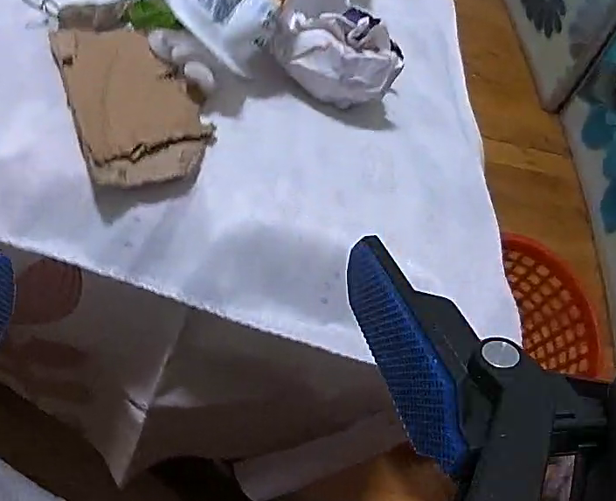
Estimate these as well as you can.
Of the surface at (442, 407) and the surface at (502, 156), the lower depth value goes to the surface at (442, 407).
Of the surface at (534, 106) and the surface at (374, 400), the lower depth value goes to the surface at (374, 400).
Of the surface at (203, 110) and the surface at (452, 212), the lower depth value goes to the surface at (203, 110).
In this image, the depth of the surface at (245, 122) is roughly 26.3 cm.
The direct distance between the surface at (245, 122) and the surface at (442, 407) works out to 20.8 cm.
